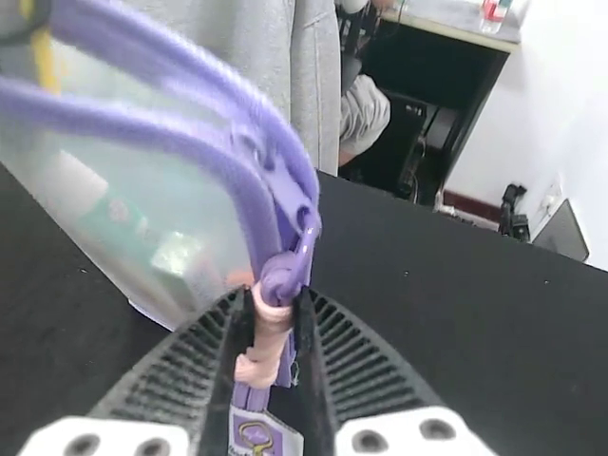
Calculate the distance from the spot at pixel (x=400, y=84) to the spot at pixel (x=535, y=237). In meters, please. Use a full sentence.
The straight-line distance between the spot at pixel (x=400, y=84) and the spot at pixel (x=535, y=237) is 0.775m.
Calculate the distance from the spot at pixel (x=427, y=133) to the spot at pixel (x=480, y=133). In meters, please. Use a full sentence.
The straight-line distance between the spot at pixel (x=427, y=133) and the spot at pixel (x=480, y=133) is 0.215m.
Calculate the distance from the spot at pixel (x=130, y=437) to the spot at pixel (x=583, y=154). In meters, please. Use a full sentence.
The straight-line distance between the spot at pixel (x=130, y=437) and the spot at pixel (x=583, y=154) is 1.466m.
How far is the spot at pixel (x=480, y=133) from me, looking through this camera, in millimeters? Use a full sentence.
The spot at pixel (x=480, y=133) sits 1672mm from the camera.
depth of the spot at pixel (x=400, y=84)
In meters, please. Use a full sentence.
The distance from the camera to the spot at pixel (x=400, y=84) is 1.711m.
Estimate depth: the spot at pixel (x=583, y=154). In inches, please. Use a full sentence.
The spot at pixel (x=583, y=154) is at a depth of 49.4in.
